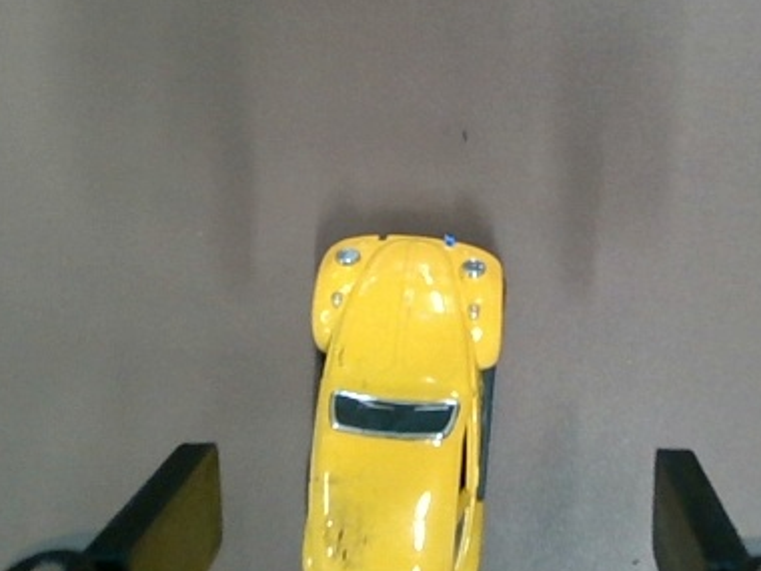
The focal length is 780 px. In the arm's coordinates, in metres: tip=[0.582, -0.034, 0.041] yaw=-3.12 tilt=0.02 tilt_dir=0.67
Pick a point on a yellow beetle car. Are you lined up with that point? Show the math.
Yellow beetle car: at (407, 307)
Spot straight below the gripper: (450, 428)
Offset right in the image ≈ -0.009 m
Offset up in the image ≈ 0.027 m
Image right, in the arm's axes = (cos(yaw), sin(yaw)) = (cos(-3.12), sin(-3.12)) = (-1.000, -0.022)
Image up, in the arm's axes = (-sin(yaw), cos(yaw)) = (0.022, -1.000)
Move = offset right × image right + offset up × image up = -0.009 × (-1.000, -0.022) + 0.027 × (0.022, -1.000) = (0.010, -0.027) m
Goal = tip + move = (0.582, -0.034) + (0.010, -0.027) = (0.592, -0.061) m
Length of the move = √(0.010² + (-0.027)²) = 0.029 m
Lined up (within 0.02 m)? 0.029 ≥ 0.02, so no
